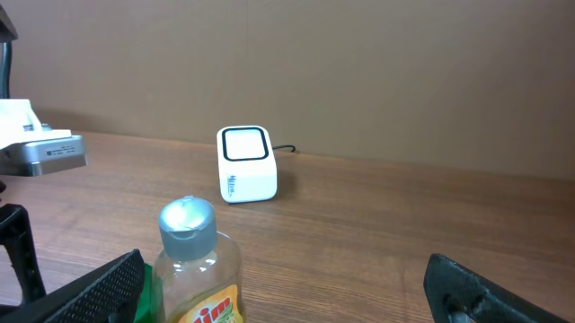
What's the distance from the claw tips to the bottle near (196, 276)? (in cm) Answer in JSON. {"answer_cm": 9.6}
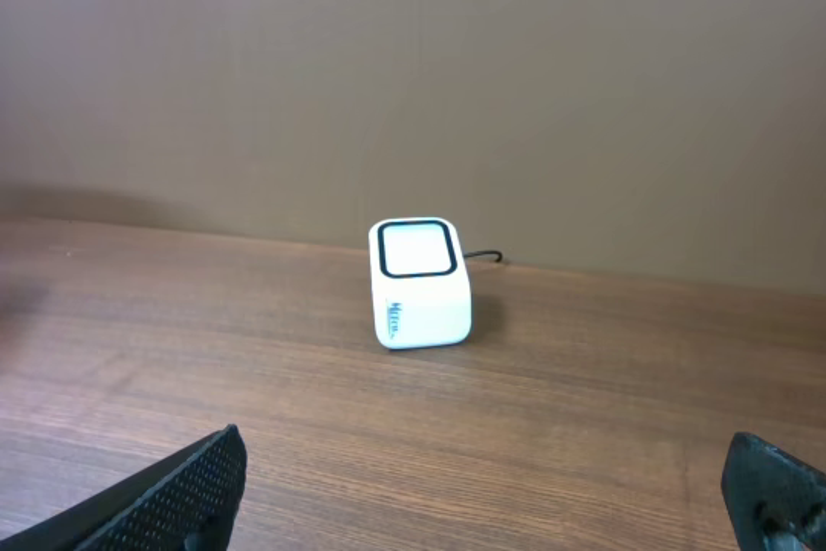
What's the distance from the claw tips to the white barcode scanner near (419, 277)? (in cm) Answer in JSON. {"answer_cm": 37.6}
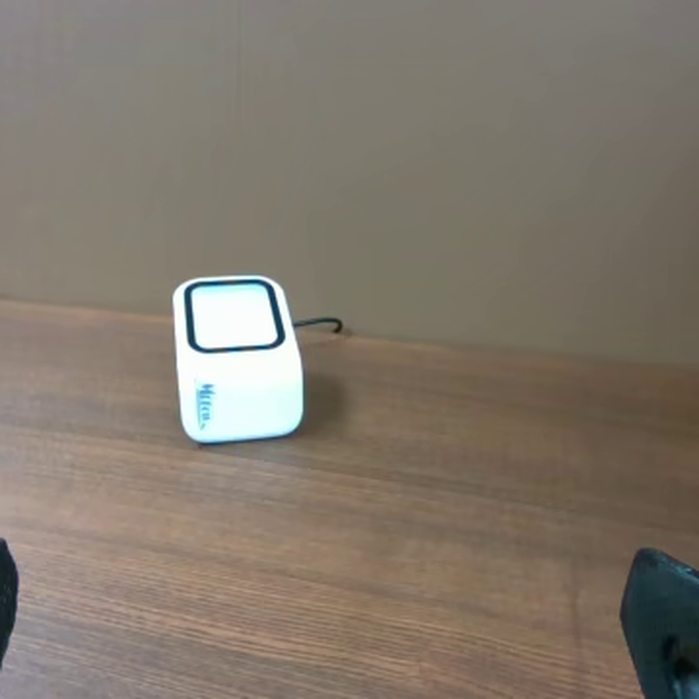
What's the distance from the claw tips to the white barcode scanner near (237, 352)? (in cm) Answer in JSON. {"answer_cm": 37.6}
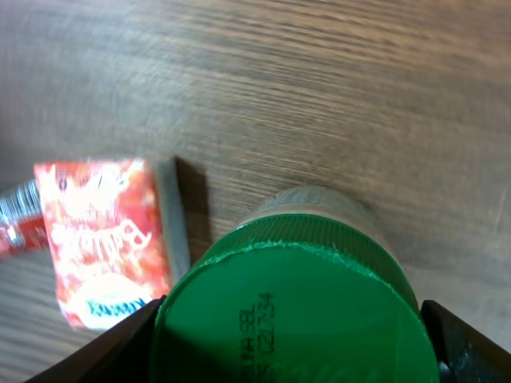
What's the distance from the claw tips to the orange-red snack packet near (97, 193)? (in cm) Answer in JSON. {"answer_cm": 9.4}
